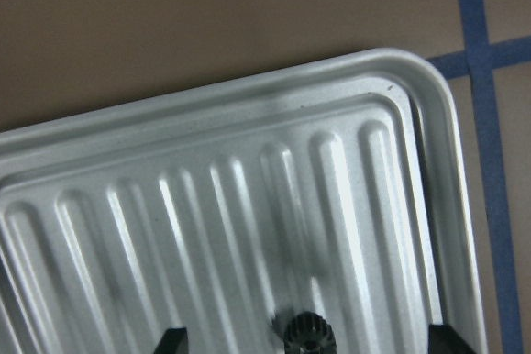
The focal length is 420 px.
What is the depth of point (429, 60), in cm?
17.0
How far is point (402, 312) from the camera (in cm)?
18.8
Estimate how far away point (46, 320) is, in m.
0.174
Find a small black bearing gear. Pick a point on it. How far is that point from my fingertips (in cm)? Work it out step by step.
Where the fingertips would meet: pixel (306, 341), depth ≈ 16.0 cm
Small black bearing gear: pixel (310, 340), depth ≈ 17.4 cm
Forward = object depth − fingertip depth = 17.4 − 16.0 = 1.4 cm
Right of the fingertips ≈ 0.3 cm
Down from the fingertips ≈ 0.5 cm
Straight-line distance = √(forward² + right² + down²) = √(1.4² + 0.3² + 0.5²) = 1.5 cm
